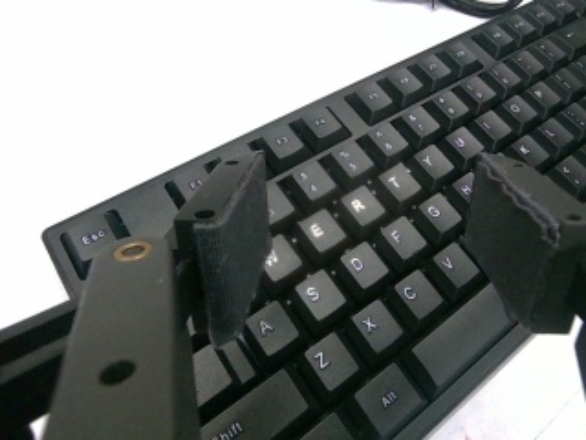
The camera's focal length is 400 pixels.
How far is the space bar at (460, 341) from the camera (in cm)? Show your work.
Actual size ~ 1.5 cm
Opposite edges: (445, 323), (475, 358)
Size in the image = sqrt((475 - 445)**2 + (358 - 323)**2) = 46 px
Distance from the camera = focal length * actual size / size in the image = 400 * 1.5 / 46 = 13.0 cm
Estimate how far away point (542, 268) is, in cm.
7.7
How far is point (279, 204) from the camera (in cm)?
14.6
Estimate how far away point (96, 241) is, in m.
0.132
